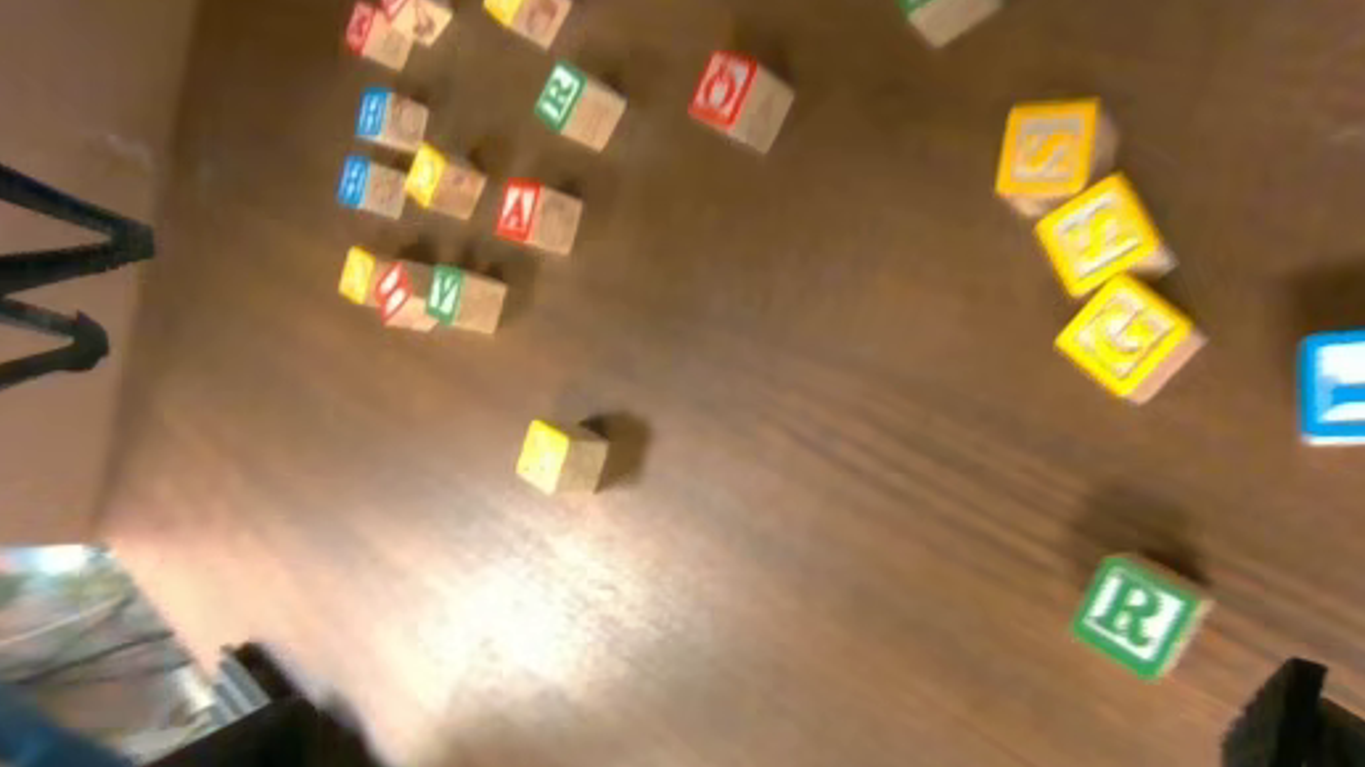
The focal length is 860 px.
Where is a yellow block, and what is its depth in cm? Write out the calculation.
Location: (1101, 242)
Endpoints: (1077, 197), (1118, 274)
Apparent size = √((1118 - 1077)² + (274 - 197)²) = 87 px
Physical size ≈ 3.0 cm
Depth = focal length × physical size / apparent size = 860 × 3.0 / 87 = 29.7 cm
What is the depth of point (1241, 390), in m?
0.285
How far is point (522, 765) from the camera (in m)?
0.481
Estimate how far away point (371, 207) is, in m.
0.564
